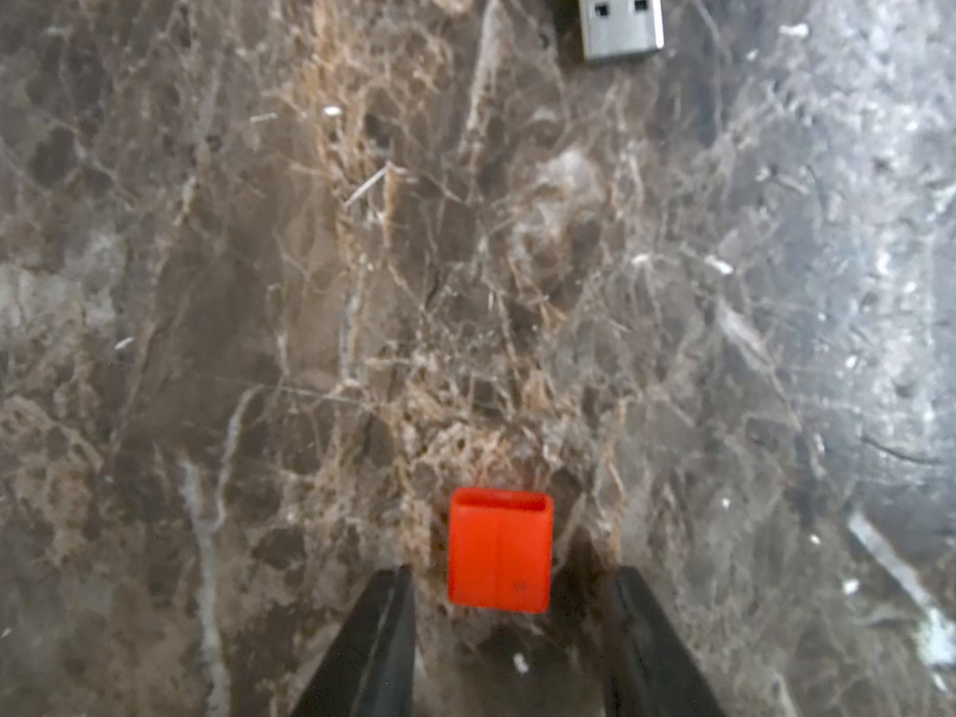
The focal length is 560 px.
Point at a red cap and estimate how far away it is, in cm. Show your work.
Location: (498, 562)
Edges: (449, 547), (550, 552)
Apparent span = sqrt((550 - 449)**2 + (552 - 547)**2) = 101 px
Actual span ~ 1.6 cm
Distance = focal length * actual span / apparent span = 560 * 1.6 / 101 = 8.9 cm
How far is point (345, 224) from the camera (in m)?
0.10
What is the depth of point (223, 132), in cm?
9.9
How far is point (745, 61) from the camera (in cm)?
9.1
